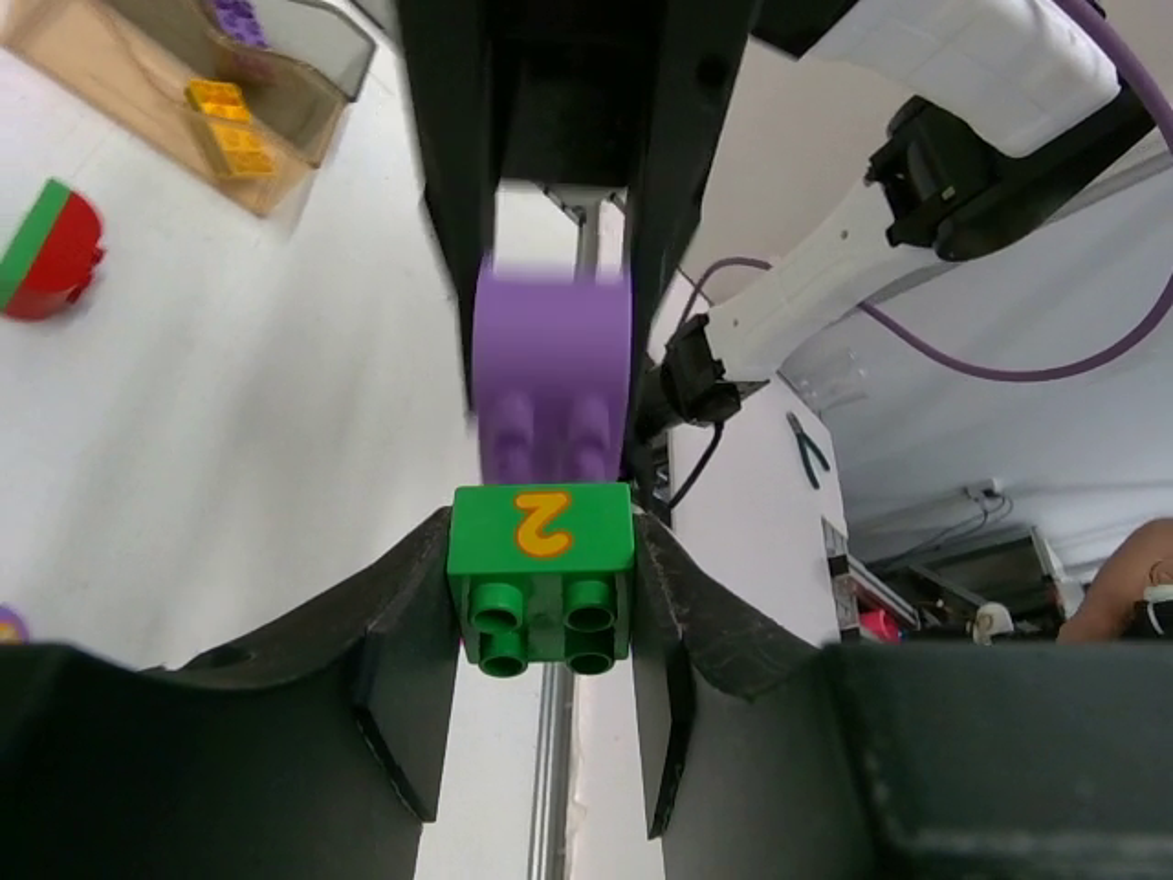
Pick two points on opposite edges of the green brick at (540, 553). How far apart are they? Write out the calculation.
Physical size ≈ 3.3 cm
Endpoints: (539, 487), (542, 661)
Apparent size = sqrt((542 - 539)^2 + (661 - 487)^2) = 174 px
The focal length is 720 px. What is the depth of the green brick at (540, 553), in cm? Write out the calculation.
Distance = focal length * physical size / apparent size = 720 * 3.3 / 174 = 13.7 cm
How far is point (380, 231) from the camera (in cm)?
55.1
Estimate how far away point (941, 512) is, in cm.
262.4
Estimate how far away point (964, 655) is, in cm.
3.4
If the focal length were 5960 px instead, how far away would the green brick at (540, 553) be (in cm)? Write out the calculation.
Distance = focal length * physical size / apparent size = 5960 * 3.3 / 174 = 113.0 cm
